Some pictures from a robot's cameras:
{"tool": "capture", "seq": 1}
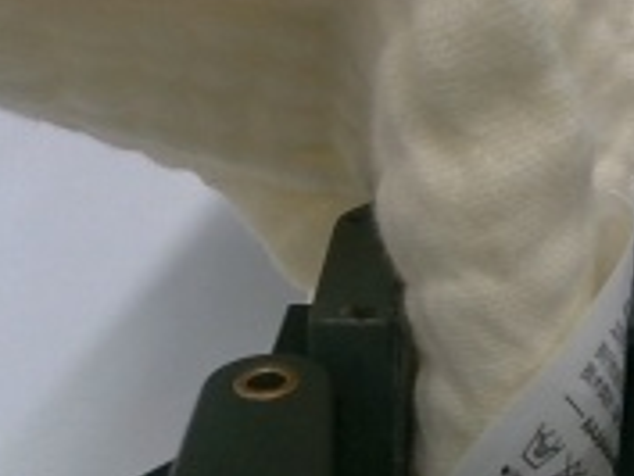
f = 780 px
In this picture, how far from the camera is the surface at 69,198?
Looks like 18 centimeters.
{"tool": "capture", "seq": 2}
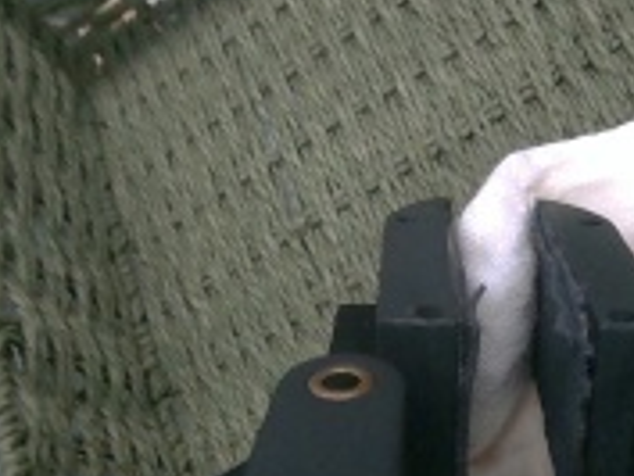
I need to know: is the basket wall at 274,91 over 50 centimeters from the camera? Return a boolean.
False
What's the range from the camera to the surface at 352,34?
Approximately 25 centimeters.
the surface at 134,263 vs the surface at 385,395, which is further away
The farther one is the surface at 134,263.
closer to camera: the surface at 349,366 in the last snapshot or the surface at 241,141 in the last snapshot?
The nearer one is the surface at 349,366 in the last snapshot.
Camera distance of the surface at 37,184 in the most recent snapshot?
Roughly 23 centimeters.
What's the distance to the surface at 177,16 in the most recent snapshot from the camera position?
Roughly 29 centimeters from the viewpoint.
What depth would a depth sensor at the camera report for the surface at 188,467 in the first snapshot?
Its depth is about 7 centimeters.
